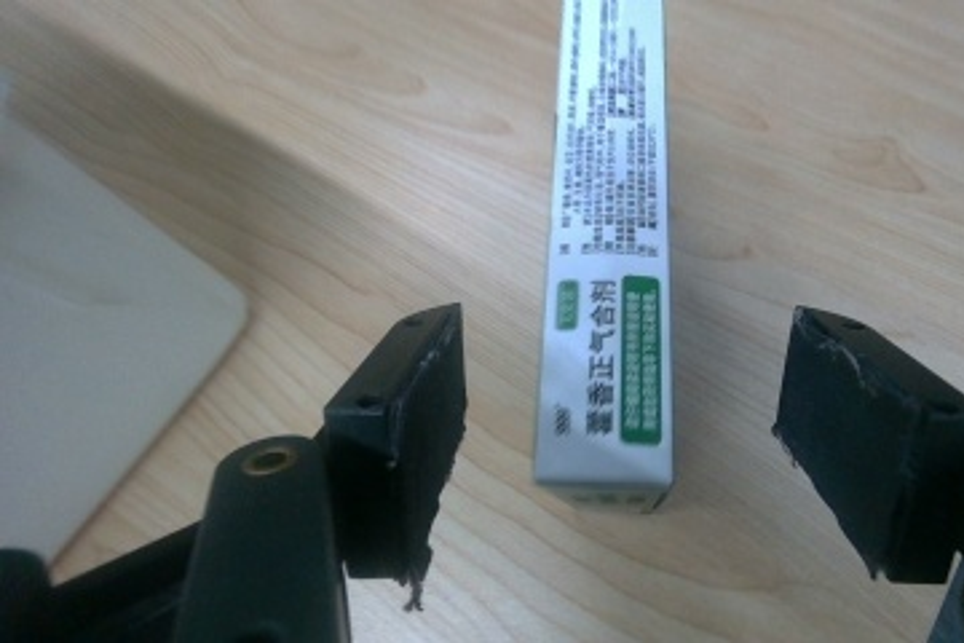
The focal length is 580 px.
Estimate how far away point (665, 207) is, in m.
0.132
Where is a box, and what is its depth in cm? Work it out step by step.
Location: (609, 255)
Opposite edges: (547, 255), (668, 255)
Apparent span = 668 − 547 = 121 px
Physical span ≈ 2.6 cm
Distance = focal length × physical span ÷ apparent span = 580 × 2.6 ÷ 121 = 12.5 cm
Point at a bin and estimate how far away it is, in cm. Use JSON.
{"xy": [95, 352], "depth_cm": 17.4}
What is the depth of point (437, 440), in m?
0.085
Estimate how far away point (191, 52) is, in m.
0.290
